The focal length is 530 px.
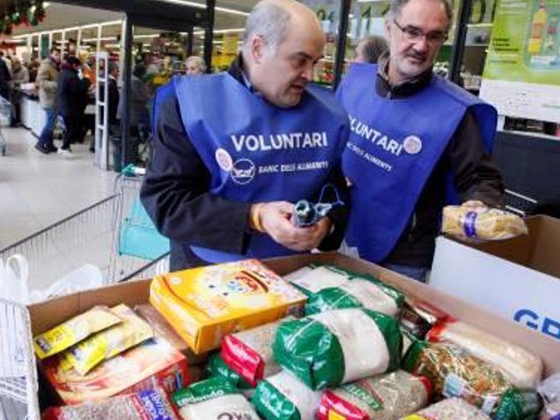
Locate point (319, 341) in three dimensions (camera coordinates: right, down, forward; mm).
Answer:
(57, 190, 763)

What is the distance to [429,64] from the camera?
63.4 inches

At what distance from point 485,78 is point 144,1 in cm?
499

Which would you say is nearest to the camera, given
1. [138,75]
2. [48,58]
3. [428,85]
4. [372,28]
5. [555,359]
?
[555,359]

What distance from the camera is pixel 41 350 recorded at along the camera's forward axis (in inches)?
32.7

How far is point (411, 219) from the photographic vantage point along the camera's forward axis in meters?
1.62

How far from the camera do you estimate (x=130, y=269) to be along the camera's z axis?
326 cm

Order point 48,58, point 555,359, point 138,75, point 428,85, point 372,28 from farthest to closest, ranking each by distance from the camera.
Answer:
point 48,58, point 138,75, point 372,28, point 428,85, point 555,359

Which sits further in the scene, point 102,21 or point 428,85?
point 102,21

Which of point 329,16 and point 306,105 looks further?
point 329,16

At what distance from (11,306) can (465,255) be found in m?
1.04

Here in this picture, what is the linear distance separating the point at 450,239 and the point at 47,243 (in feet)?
4.42

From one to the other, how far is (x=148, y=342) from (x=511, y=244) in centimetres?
113

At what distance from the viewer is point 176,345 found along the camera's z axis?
0.86m

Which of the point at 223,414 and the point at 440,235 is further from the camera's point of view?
the point at 440,235

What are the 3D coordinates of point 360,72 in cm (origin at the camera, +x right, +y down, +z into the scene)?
(29, -50, 192)

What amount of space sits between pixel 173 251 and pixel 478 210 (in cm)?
80

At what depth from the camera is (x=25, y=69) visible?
1349 centimetres

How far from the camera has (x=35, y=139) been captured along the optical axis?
10195 mm

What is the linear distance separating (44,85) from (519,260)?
9367 mm

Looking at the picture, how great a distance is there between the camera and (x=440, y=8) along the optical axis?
1.52 metres

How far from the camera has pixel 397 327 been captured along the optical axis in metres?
0.86

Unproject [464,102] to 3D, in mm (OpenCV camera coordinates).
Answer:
(547, -319, 1567)
